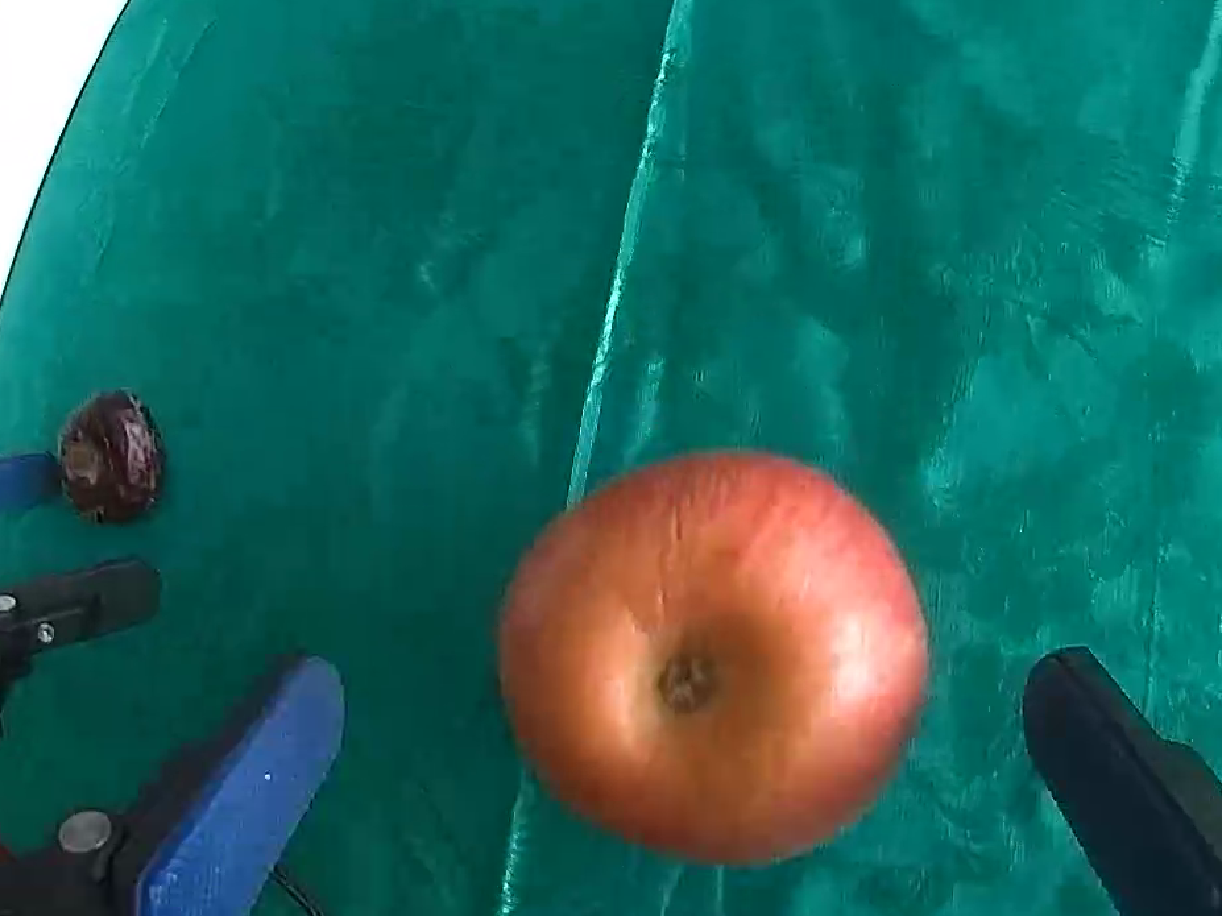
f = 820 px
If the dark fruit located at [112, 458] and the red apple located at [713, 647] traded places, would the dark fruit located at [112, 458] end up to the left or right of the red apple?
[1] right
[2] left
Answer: [1]
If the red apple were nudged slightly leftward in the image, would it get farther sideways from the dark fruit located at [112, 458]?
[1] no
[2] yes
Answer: [1]
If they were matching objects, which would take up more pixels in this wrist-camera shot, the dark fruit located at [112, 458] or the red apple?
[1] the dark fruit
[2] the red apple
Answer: [2]
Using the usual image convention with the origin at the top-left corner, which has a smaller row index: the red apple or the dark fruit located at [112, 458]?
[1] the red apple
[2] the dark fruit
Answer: [2]
